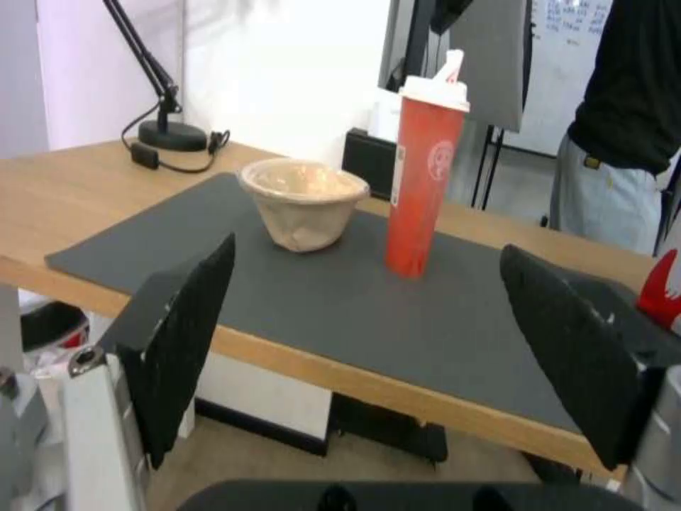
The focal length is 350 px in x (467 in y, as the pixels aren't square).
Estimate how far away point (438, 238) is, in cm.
60.6
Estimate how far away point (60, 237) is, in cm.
36.3
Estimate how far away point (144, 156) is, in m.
0.600
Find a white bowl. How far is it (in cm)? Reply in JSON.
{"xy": [306, 199], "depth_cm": 38.4}
